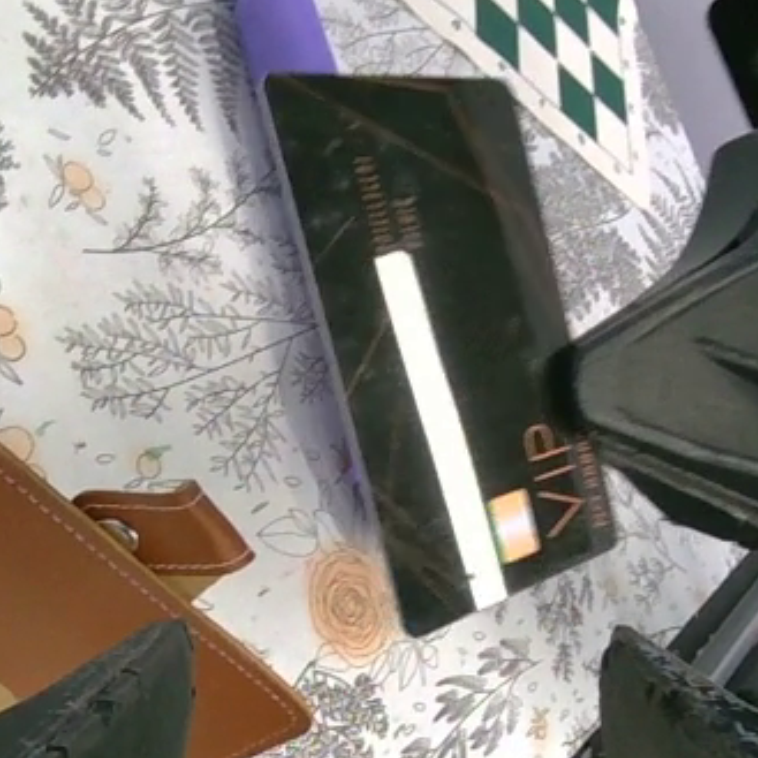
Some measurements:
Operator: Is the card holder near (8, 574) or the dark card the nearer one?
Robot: the dark card
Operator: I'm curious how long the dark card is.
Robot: around 0.085m
